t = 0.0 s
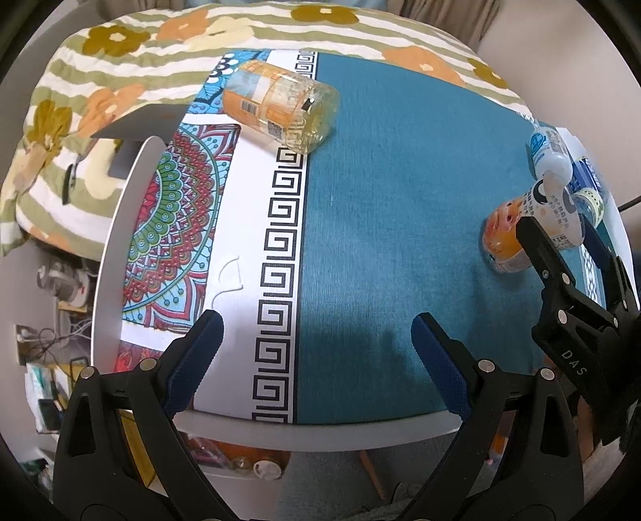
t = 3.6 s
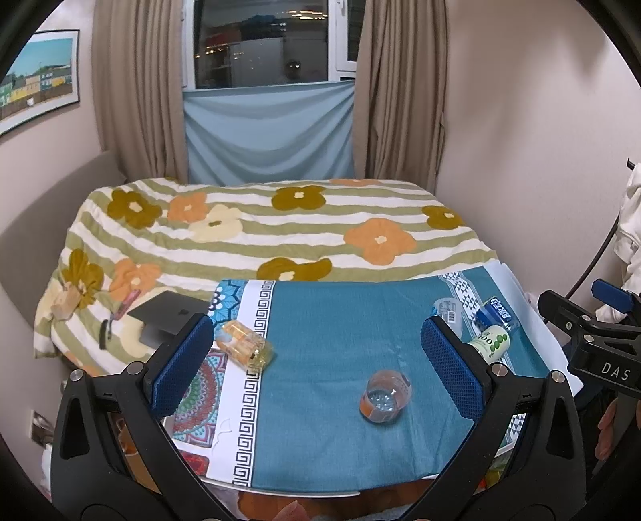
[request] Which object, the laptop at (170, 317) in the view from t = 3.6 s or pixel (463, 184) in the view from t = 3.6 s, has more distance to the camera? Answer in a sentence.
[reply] Between the laptop at (170, 317) in the view from t = 3.6 s and pixel (463, 184) in the view from t = 3.6 s, the object deeper in the scene is pixel (463, 184) in the view from t = 3.6 s.
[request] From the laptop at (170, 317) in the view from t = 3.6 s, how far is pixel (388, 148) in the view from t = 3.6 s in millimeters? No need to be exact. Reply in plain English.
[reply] Straight-line distance, the laptop at (170, 317) in the view from t = 3.6 s to pixel (388, 148) in the view from t = 3.6 s: 1444 mm.
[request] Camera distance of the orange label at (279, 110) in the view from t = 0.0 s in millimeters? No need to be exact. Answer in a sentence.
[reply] The distance from the camera to the orange label at (279, 110) in the view from t = 0.0 s comes out to 150 mm.
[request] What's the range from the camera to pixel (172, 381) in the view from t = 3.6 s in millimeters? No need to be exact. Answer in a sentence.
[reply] Seen from the camera, pixel (172, 381) in the view from t = 3.6 s lies at a depth of 65 mm.
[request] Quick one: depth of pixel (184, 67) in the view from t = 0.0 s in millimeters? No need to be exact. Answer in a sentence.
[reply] The estimated depth of pixel (184, 67) in the view from t = 0.0 s from the camera is 497 mm.
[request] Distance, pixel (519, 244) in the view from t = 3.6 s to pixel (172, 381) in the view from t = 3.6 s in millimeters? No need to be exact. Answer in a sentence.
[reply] In the real scene, pixel (519, 244) in the view from t = 3.6 s and pixel (172, 381) in the view from t = 3.6 s are separated by 1202 mm, point to point.
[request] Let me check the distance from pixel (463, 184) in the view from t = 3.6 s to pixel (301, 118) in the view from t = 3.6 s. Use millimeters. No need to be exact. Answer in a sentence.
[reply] Pixel (463, 184) in the view from t = 3.6 s and pixel (301, 118) in the view from t = 3.6 s are 1042 mm apart.
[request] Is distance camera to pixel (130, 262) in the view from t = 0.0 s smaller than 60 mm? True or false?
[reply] false
